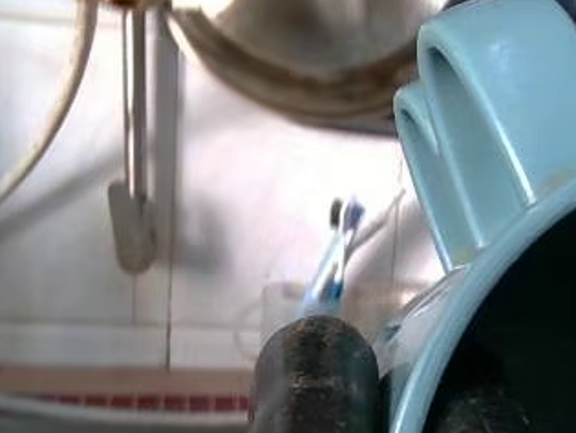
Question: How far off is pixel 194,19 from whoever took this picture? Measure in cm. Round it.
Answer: The depth is 54 centimeters.

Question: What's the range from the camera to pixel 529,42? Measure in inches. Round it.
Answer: 3 inches or so.

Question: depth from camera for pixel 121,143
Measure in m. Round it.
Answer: 0.59 meters, roughly.

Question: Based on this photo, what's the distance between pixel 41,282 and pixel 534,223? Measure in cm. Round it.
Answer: Just about 58 centimeters.

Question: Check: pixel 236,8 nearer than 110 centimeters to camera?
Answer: yes

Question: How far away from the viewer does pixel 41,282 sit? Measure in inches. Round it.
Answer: Depth: 24 inches.

